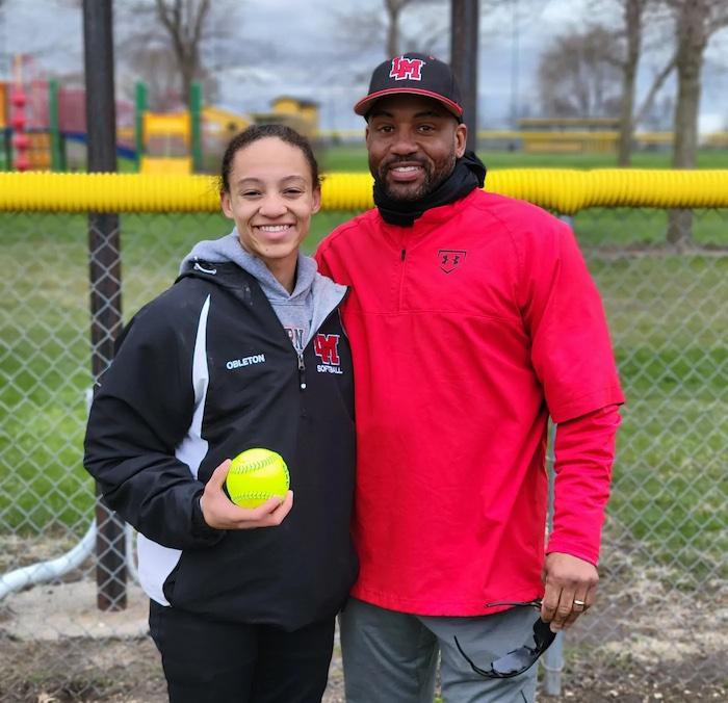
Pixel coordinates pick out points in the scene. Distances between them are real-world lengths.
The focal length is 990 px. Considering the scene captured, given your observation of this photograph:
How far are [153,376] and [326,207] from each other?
1.22 m

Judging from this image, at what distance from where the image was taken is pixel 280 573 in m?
2.20

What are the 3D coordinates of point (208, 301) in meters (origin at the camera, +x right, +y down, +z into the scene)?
(-0.34, -0.11, 2.19)

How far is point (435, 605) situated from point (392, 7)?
28284mm

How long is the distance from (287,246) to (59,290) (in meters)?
8.67

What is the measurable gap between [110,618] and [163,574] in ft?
6.26

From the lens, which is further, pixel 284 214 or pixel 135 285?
pixel 135 285

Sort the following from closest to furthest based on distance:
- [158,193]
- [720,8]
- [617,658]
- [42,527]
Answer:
[158,193] < [617,658] < [42,527] < [720,8]

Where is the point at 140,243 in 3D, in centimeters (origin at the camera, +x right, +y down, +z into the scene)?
(-297, -143, 1320)

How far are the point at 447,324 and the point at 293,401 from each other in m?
0.41

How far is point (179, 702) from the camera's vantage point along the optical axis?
7.51 feet

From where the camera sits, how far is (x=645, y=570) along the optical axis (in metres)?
4.41

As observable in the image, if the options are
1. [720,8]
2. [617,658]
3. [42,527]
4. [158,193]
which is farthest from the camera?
[720,8]

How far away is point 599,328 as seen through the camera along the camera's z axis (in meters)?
2.25

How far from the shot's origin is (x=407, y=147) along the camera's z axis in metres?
2.33

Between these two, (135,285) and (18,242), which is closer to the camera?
(135,285)

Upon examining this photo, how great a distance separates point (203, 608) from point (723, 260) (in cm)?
584

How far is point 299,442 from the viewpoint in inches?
86.6

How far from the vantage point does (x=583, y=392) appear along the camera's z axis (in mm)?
2221

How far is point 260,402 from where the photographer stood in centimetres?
216

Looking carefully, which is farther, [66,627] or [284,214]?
[66,627]

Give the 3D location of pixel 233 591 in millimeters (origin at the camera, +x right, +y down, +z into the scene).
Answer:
(-287, 528, 2182)

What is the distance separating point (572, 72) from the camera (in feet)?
160
